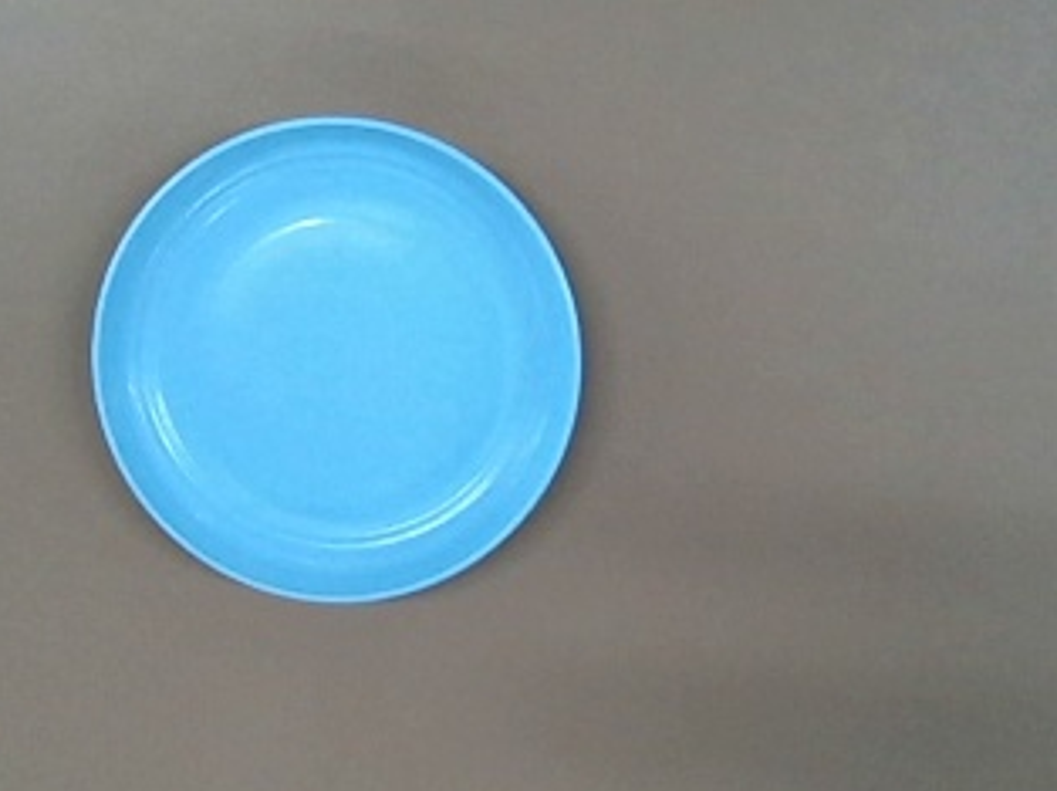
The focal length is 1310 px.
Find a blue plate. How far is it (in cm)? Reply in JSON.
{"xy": [336, 336], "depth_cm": 54.7}
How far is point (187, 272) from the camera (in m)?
0.539
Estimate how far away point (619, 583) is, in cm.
57.0
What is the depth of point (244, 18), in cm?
52.8
